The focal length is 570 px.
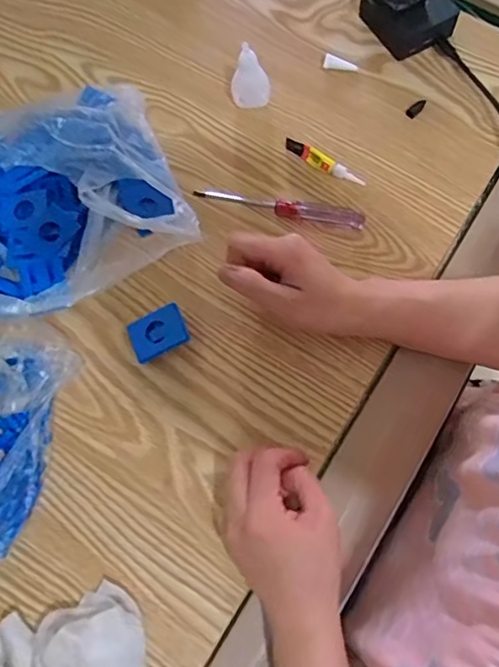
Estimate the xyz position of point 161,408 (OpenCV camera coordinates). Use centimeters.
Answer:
(-6.7, 5.5, 46.5)

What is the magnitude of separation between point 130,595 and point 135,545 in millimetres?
31

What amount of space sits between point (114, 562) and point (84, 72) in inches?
17.30

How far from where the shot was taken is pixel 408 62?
0.538 meters

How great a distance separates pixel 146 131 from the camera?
508 millimetres

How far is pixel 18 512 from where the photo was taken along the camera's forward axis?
44.2 centimetres

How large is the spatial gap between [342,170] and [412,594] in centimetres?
33.9

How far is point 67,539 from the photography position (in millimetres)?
449

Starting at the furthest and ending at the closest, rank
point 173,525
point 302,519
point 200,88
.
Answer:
point 200,88 → point 173,525 → point 302,519

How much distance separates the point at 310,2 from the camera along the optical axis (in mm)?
559

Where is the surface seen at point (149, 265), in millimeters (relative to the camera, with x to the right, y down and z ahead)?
(-85, -60, 495)

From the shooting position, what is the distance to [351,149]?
0.514 m

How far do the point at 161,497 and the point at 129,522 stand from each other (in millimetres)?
28

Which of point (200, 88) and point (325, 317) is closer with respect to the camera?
point (325, 317)

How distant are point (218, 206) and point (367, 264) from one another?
141mm

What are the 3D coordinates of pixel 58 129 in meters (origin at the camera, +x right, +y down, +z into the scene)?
(-0.158, -0.170, 0.469)

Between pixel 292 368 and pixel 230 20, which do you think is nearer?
pixel 292 368

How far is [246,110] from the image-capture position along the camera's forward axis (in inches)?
20.77

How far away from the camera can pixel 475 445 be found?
426 millimetres

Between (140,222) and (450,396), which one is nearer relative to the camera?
(140,222)

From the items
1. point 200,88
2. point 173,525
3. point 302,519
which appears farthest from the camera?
point 200,88

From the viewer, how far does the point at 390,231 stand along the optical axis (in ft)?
1.612

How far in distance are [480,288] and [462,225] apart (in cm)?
9.2
